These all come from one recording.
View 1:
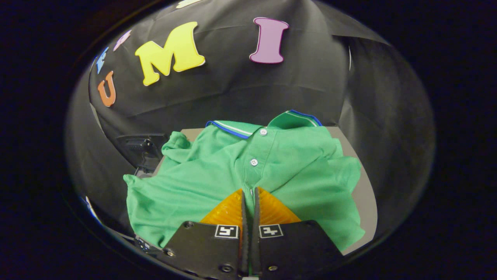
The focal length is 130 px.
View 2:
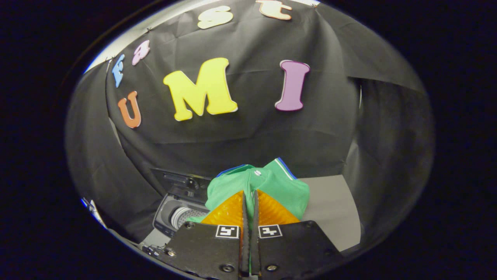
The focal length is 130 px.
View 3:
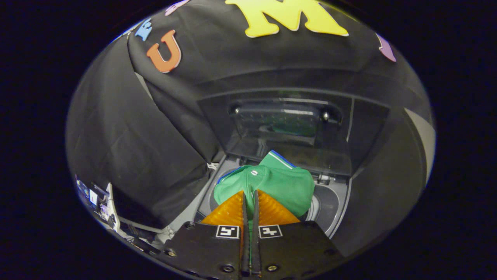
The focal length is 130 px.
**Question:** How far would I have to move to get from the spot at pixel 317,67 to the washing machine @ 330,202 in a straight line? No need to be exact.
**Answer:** 19 inches

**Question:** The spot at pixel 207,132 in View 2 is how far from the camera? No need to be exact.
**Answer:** 26 inches

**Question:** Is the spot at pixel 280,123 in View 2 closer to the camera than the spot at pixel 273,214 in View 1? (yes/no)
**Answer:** no

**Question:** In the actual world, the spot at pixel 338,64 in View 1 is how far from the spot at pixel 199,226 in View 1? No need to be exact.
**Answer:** 27 inches

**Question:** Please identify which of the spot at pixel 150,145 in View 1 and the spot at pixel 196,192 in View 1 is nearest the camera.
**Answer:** the spot at pixel 196,192 in View 1

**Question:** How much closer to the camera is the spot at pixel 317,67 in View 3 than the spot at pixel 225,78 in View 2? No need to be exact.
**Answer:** 6 inches

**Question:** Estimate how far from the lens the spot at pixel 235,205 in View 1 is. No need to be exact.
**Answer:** 4 inches

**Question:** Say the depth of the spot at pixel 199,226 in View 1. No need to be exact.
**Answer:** 2 inches

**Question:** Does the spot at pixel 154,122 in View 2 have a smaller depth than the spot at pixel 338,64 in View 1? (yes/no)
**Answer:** no

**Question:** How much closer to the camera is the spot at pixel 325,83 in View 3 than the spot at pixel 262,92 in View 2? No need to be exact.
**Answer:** 6 inches

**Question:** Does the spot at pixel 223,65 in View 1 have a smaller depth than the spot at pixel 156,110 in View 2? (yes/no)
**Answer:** yes

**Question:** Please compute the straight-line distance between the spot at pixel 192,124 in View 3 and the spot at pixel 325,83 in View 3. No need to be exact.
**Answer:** 35 inches

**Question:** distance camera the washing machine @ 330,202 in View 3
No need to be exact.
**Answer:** 9 inches

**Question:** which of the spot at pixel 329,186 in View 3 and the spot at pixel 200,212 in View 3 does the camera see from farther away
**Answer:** the spot at pixel 200,212 in View 3

